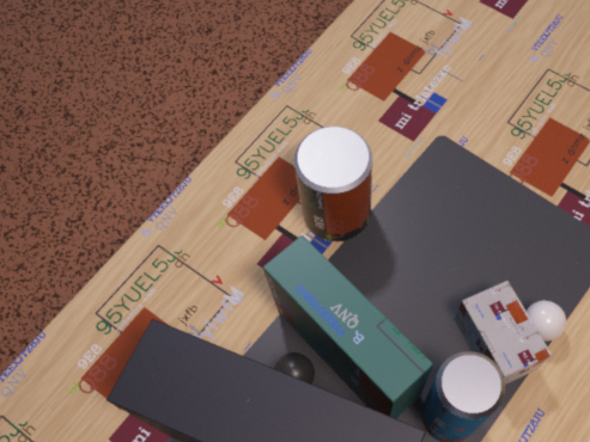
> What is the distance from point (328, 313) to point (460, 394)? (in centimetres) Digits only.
12.5
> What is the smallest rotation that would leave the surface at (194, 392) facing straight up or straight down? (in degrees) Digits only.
0
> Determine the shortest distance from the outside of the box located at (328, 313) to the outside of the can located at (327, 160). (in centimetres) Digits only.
5.2
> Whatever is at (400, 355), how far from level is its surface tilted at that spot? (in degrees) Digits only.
0
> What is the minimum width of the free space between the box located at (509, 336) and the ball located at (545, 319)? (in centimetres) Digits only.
0.5
